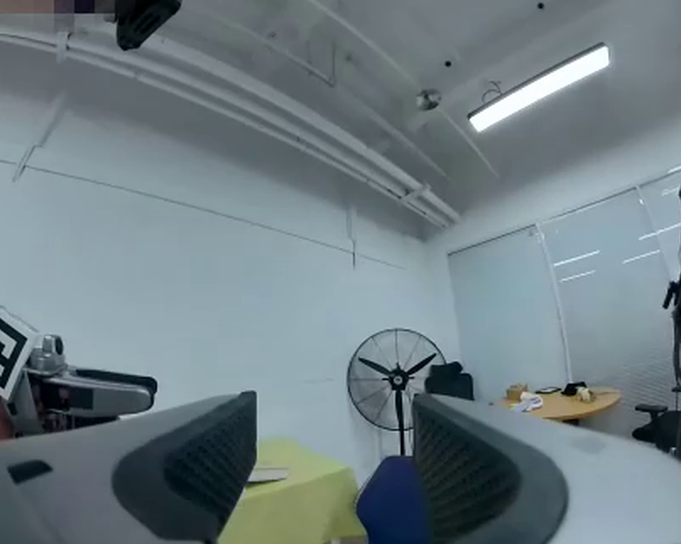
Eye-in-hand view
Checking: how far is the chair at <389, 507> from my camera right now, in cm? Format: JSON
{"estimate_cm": 78.4}
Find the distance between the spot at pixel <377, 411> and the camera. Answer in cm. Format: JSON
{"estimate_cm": 186.9}
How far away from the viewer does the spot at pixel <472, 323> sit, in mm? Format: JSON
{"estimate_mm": 2798}
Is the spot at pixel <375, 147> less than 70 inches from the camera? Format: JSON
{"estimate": false}
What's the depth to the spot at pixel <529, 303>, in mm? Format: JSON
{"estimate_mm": 2351}
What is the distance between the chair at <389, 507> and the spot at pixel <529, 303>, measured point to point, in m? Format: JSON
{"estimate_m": 2.459}
